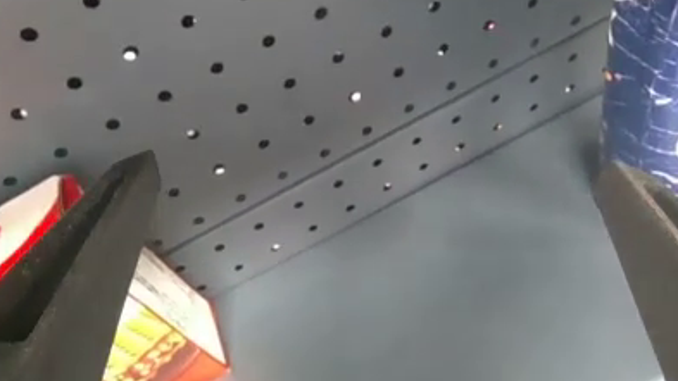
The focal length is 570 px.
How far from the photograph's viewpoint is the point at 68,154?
0.766ft

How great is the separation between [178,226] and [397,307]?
0.124 metres

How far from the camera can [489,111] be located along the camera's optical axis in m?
0.320

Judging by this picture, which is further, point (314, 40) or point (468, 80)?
point (468, 80)

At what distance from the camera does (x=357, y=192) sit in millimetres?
323

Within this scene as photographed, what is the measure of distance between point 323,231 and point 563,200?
5.38 inches

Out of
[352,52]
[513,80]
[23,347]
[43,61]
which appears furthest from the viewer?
[513,80]

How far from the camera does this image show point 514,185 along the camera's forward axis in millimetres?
330

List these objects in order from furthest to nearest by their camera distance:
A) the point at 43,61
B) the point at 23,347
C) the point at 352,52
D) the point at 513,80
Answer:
the point at 513,80 → the point at 352,52 → the point at 43,61 → the point at 23,347

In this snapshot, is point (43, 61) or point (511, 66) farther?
point (511, 66)

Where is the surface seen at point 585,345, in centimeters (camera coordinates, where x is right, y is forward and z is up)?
(11.9, 27.0, -7.5)

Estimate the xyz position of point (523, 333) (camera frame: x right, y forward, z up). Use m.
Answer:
(0.092, 0.281, -0.071)

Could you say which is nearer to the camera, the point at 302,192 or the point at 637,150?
the point at 637,150

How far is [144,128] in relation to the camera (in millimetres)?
240

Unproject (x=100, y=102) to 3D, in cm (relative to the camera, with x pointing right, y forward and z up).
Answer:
(-9.4, 22.4, 3.5)

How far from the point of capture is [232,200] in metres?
0.290

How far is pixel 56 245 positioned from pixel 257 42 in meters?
0.158

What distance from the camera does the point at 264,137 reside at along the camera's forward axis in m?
0.270

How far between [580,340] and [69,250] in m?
0.249

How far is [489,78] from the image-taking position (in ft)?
0.990

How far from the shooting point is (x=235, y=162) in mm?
274

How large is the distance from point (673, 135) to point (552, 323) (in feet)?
0.354

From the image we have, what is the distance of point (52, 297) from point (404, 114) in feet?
0.761
